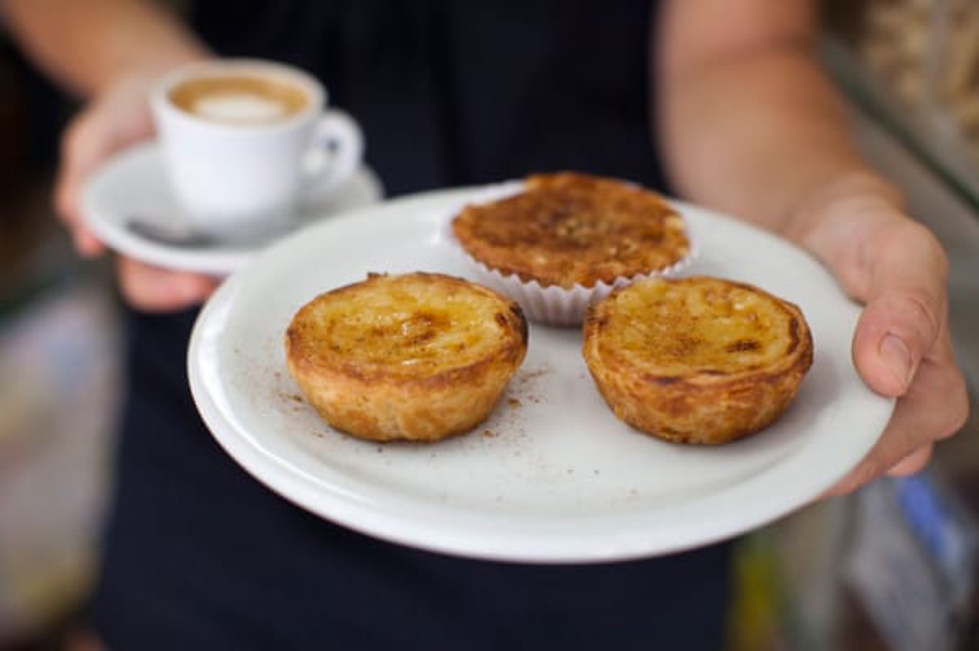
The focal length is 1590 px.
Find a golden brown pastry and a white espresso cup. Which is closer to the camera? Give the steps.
Golden brown pastry: at (405, 354), depth: about 47.5 cm
White espresso cup: at (250, 144), depth: about 64.6 cm
Depths: 47.5 < 64.6
Closer: golden brown pastry
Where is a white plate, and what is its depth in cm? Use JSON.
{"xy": [540, 415], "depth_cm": 48.4}
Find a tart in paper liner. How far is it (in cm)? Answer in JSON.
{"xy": [552, 296], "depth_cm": 52.1}
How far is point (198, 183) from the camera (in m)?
0.652
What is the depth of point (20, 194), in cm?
86.6
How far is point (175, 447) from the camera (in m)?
0.711
